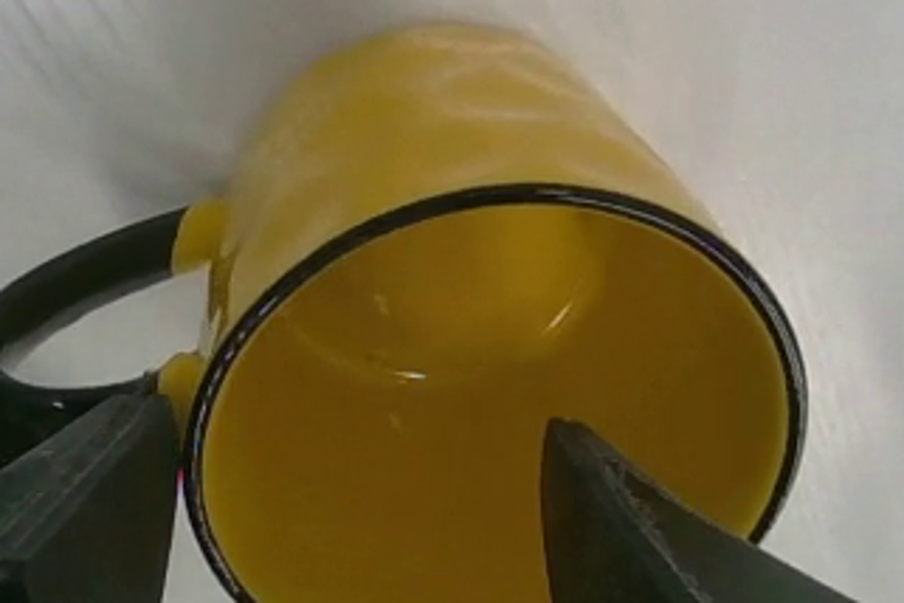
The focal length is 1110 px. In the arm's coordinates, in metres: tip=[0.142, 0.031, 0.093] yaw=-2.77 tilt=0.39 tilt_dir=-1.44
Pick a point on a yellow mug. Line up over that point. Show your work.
Yellow mug: pixel (452, 260)
Where the gripper would land: (334, 189)
Gap right in the image ≈ 0.024 m
Gap up in the image ≈ -0.016 m
Image right, in the arm's axes = (cos(yaw), sin(yaw)) = (cos(-2.77), sin(-2.77)) = (-0.932, -0.363)
Image up, in the arm's axes = (-sin(yaw), cos(yaw)) = (0.363, -0.932)
Move = gap right × image right + gap up × image up = 0.024 × (-0.932, -0.363) + (-0.016) × (0.363, -0.932) = (-0.028, 0.006) m
Goal = tip + move = (0.142, 0.031) + (-0.028, 0.006) = (0.114, 0.037) m
Length of the move = √((-0.028)² + 0.006²) = 0.029 m
Lined up to begin with (within 0.02 m)? 0.029 ≥ 0.02, so no
